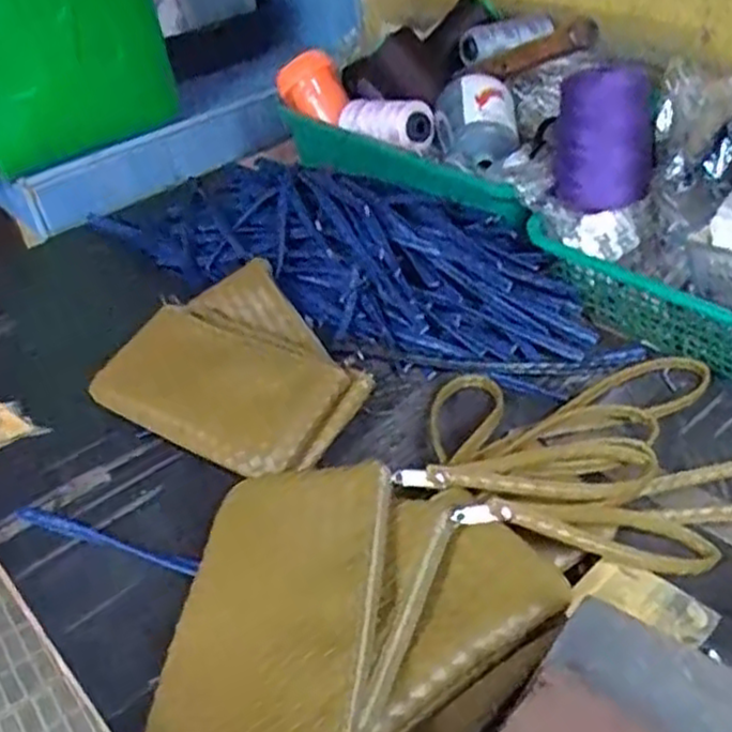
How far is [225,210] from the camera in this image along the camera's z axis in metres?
0.820

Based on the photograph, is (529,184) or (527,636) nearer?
(527,636)

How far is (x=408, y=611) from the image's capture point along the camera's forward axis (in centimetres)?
40.8

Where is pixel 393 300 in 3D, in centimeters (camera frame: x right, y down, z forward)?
(2.4, -5.8, 67.5)

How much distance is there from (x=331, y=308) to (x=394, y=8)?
58.7 centimetres

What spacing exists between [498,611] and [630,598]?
0.283ft

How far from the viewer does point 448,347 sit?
0.657m

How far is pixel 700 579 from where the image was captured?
1.581 ft

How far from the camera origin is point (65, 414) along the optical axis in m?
0.667

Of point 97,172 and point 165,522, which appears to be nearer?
point 165,522

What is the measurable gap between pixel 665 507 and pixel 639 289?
0.218 m

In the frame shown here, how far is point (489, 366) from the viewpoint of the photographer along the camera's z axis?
25.07 inches

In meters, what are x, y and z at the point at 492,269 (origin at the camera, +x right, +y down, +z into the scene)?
(0.109, -0.083, 0.664)

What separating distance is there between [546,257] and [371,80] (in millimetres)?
321

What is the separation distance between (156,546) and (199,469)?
69mm

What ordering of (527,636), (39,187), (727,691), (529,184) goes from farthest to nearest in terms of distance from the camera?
(39,187), (529,184), (527,636), (727,691)

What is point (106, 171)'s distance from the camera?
104.4cm

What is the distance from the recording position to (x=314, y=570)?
0.421 m

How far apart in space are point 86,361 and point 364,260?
11.16 inches

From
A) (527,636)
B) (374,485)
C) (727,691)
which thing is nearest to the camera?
(727,691)

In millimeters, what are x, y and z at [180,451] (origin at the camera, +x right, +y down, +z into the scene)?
(-146, 67, 606)

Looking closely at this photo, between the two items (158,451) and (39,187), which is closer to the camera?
(158,451)

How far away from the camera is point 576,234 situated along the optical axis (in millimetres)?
688
